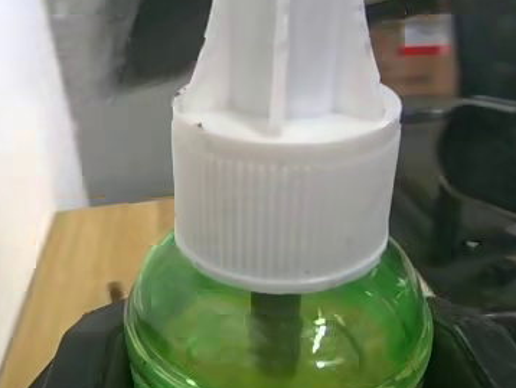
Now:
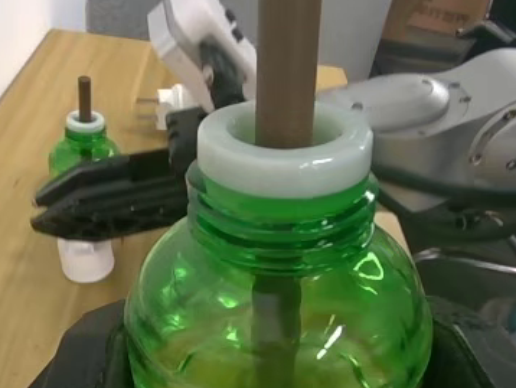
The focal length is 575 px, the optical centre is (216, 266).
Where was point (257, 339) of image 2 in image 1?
moved
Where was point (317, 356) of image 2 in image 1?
moved
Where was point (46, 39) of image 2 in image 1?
[55, 223]
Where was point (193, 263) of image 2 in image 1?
moved
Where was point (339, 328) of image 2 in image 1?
moved
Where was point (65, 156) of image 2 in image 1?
hidden
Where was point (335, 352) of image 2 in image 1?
moved
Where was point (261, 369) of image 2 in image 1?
moved
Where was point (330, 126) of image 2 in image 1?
moved
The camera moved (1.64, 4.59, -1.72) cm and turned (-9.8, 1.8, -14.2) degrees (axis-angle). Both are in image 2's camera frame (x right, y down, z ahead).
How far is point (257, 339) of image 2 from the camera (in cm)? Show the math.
In image 1: it moved, so can't triangulate
Depth by eye ≈ 7.0 cm
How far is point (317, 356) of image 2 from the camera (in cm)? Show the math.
In image 1: it moved, so can't triangulate
Depth by eye ≈ 7.0 cm
